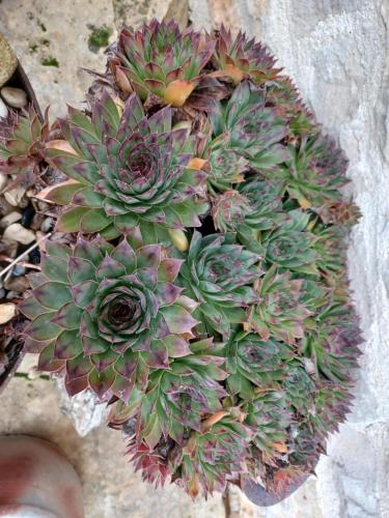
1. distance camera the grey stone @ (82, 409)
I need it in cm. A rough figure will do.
59
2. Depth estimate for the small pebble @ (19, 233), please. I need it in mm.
505
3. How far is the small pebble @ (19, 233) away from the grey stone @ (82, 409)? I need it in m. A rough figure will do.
0.15
